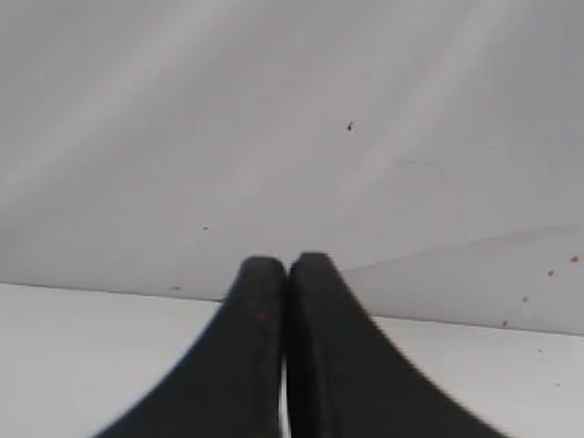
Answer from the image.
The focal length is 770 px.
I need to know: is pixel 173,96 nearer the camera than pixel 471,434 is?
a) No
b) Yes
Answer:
a)
